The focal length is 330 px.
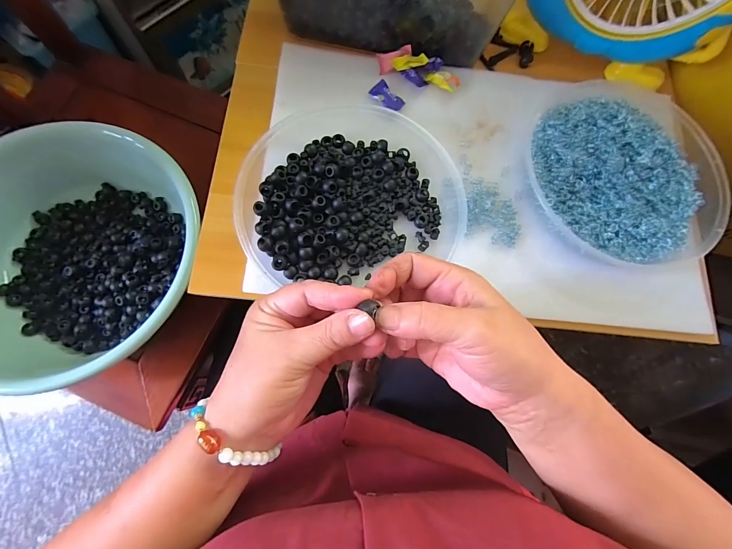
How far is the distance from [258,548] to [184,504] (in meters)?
0.056

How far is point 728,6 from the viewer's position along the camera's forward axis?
0.383m

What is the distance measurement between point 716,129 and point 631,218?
728 mm

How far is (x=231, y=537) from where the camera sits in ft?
0.630

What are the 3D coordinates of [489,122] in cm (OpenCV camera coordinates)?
(16.2, -20.0, 43.6)

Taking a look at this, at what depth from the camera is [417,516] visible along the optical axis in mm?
195

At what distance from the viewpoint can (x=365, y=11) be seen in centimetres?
40.7

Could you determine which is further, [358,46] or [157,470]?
[358,46]

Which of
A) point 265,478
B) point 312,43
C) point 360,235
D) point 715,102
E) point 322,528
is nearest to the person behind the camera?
point 322,528

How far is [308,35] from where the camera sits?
1.502 feet

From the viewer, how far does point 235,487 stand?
0.223 m

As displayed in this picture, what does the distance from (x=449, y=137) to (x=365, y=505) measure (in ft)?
1.298

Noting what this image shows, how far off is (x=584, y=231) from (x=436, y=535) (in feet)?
1.130

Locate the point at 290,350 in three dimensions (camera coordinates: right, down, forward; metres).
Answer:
(-0.045, 0.046, 0.199)

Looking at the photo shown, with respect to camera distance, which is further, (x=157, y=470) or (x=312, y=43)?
(x=312, y=43)

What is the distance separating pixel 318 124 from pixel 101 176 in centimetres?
33.3

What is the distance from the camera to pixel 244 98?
0.433 metres

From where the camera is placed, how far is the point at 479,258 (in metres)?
0.374

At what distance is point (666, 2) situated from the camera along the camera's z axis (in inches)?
15.56

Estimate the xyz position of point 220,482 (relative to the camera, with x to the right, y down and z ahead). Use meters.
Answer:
(-0.092, 0.132, 0.210)

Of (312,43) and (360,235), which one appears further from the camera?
(312,43)

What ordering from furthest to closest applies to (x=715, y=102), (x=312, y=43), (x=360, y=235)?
(x=715, y=102), (x=312, y=43), (x=360, y=235)

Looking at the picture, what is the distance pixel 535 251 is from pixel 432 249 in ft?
0.397
